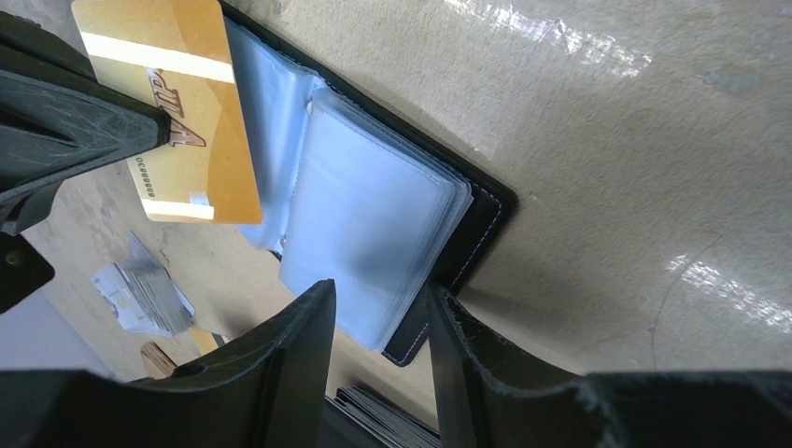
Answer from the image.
In this image, should the gripper shift left or right to narrow the gap between itself and the gold credit card? Format: JSON -> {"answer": "left"}
In this photo, with respect to the gold credit card, does the card holder at <386, 214> appear left or right? Format: JSON -> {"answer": "right"}
Which way in the image, up or down, should the robot move the card holder at <386, 214> to put it at the gold credit card? Format: JSON -> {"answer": "up"}
